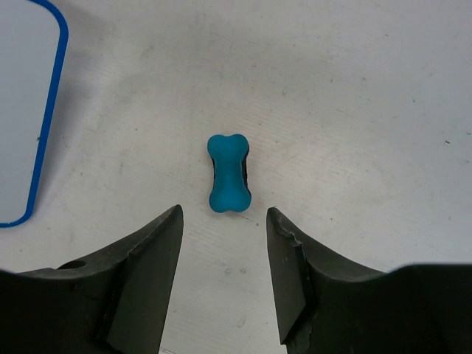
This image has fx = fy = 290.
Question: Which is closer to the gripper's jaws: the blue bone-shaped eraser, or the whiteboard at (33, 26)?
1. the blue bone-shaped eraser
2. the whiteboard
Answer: 1

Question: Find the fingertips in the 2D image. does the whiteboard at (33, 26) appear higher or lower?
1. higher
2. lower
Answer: 1

